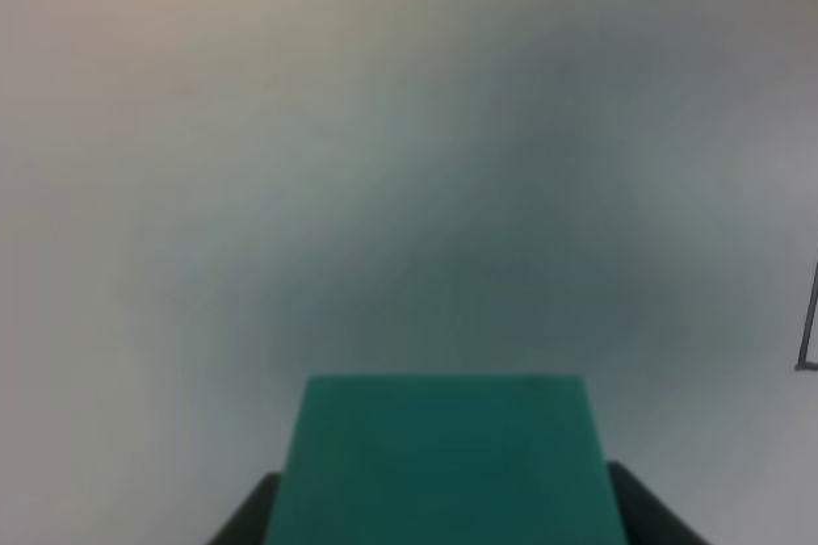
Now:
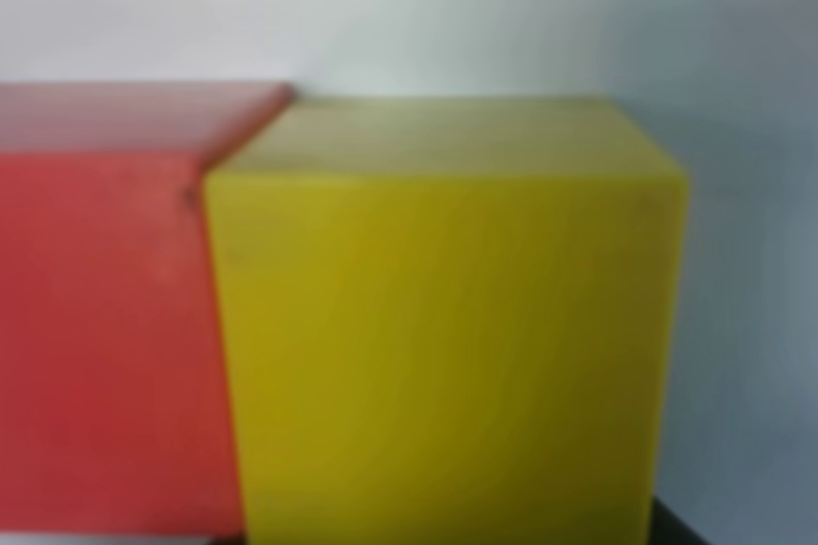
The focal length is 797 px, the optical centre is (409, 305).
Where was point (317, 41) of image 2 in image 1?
out of view
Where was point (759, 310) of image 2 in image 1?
out of view
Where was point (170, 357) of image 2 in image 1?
out of view
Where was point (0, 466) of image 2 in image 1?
out of view
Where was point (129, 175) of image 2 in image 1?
out of view
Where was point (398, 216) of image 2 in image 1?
out of view
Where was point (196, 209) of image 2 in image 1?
out of view
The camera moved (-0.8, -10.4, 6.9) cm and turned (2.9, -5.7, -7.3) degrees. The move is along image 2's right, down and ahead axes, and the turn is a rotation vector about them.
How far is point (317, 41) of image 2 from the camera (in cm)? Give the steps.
Match in image 1: out of view, so can't triangulate
Estimated depth ≈ 10.2 cm
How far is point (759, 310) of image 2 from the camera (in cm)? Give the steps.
Match in image 1: out of view, so can't triangulate
Estimated depth ≈ 11.2 cm
